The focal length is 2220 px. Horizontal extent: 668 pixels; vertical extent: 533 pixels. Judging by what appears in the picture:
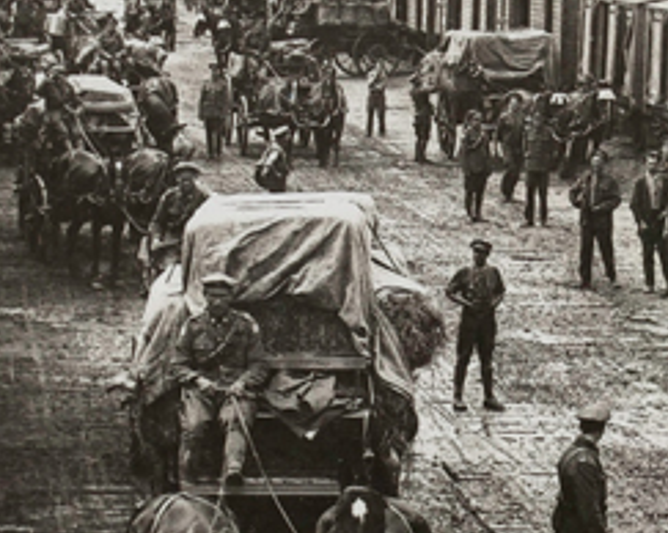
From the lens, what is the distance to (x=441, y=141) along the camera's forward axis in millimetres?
39112

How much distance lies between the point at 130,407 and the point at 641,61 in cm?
2652

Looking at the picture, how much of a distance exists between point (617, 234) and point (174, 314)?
17.2 meters

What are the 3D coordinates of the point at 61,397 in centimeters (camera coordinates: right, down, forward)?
(-243, 117, 1988)

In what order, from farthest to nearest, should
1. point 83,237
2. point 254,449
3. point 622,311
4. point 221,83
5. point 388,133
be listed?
point 388,133
point 221,83
point 83,237
point 622,311
point 254,449

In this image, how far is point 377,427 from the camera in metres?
12.8

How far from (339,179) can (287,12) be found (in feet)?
60.1

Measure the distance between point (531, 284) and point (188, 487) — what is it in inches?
551

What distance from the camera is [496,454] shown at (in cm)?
1820

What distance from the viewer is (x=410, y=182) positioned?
34.9m

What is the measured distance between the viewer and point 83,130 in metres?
27.6

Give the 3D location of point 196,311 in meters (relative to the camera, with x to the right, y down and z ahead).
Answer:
(-0.80, 0.27, 13.02)

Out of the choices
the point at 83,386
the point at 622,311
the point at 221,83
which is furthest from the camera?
the point at 221,83

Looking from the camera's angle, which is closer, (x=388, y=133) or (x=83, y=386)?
(x=83, y=386)

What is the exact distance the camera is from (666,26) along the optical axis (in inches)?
1507

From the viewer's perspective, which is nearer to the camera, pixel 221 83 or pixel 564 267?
pixel 564 267

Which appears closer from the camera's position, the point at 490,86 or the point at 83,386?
the point at 83,386

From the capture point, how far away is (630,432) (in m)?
19.0

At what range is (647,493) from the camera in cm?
1707

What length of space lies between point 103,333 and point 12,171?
43.5ft

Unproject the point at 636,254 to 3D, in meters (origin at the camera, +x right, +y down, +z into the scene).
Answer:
(3.92, -0.16, 28.63)

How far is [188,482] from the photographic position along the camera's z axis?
12.6m

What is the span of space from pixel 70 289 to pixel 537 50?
52.9 ft
